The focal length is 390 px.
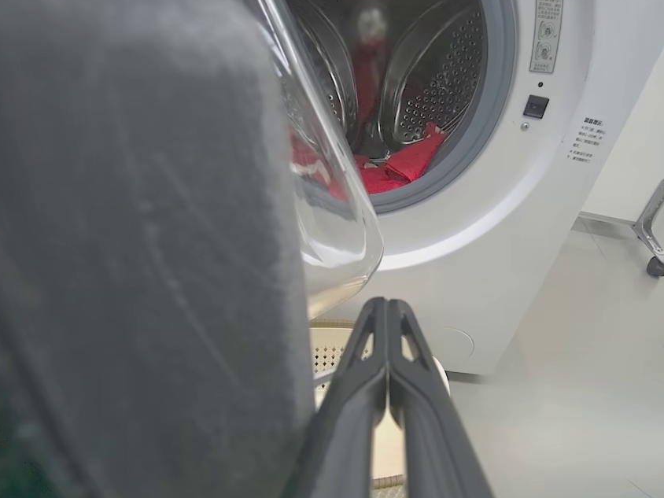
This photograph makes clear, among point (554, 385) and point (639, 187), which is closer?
point (554, 385)

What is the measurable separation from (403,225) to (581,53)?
0.806ft

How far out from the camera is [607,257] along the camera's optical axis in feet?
3.076

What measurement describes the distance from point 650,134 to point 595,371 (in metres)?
0.696

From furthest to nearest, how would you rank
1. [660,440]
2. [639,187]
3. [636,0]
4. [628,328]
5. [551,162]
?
[639,187], [628,328], [660,440], [551,162], [636,0]

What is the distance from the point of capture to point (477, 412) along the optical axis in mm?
551

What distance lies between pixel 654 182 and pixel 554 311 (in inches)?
23.79

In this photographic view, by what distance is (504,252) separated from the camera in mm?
444

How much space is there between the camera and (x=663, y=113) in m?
0.864

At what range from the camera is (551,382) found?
0.606 meters

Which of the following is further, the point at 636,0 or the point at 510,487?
the point at 510,487

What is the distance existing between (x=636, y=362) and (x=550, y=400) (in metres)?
0.260

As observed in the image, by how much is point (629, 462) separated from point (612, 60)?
583 mm

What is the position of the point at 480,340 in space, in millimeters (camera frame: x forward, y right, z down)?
(554, 227, 140)

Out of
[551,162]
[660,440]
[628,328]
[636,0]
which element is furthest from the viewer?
[628,328]

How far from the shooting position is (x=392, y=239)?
472 mm

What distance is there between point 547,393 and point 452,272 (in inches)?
12.67

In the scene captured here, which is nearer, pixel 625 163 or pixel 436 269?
pixel 436 269

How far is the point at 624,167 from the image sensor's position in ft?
3.153

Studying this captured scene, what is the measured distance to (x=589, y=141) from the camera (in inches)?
13.53

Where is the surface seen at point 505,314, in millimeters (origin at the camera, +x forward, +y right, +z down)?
(509, 245, 92)

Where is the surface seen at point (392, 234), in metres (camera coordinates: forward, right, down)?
(0.469, 0.075, -0.018)

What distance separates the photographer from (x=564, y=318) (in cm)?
73.3
